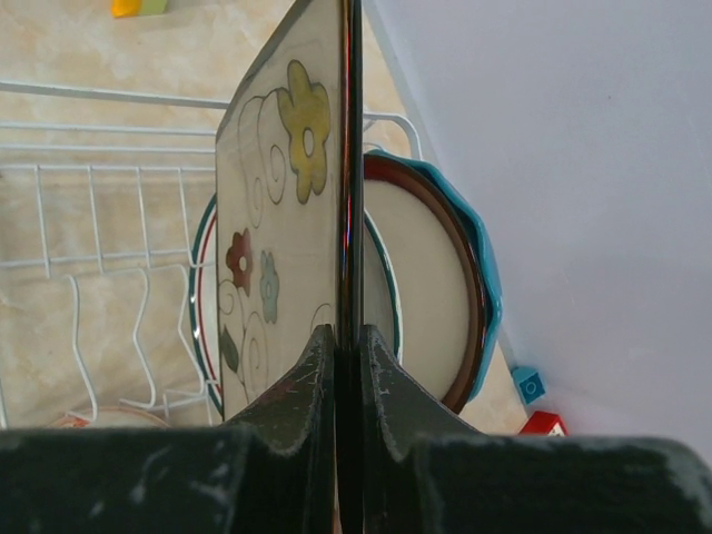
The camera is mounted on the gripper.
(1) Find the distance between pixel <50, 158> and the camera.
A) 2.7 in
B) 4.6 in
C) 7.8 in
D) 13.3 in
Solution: D
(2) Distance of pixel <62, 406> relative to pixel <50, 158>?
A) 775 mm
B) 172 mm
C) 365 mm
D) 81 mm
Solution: B
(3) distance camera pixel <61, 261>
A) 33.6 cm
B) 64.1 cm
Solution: A
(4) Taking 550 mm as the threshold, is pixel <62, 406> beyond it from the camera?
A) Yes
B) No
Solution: B
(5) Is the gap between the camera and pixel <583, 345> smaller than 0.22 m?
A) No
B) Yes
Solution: A
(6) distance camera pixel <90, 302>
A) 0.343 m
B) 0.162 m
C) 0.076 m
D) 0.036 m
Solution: A
